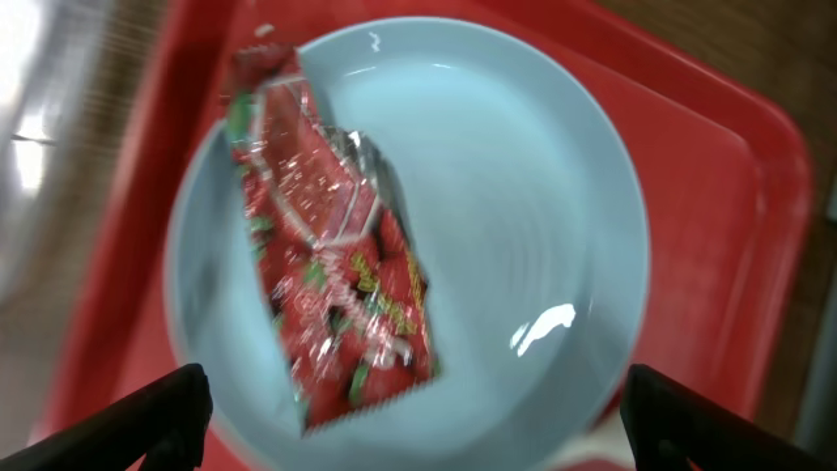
Input: What is the lateral distance, with direction, from the gripper tips to the red wrapper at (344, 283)? No need to be exact.
Output: Left: 3 cm
Input: Need to know: does aligning with the small light-blue dish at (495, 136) require a leftward move of the jaws?
Output: No
Input: how far up or down should you move the gripper, in its own frame, to line up on the small light-blue dish? No need to be exact.
Output: Up: 3 cm
Input: How far ahead, along the approach direction, is the small light-blue dish from the gripper fingers? No need to be exact.
Output: Approx. 11 cm
Input: The red wrapper — how far ahead of the fingertips along the approach axis? No need to be exact.
Output: Approx. 6 cm
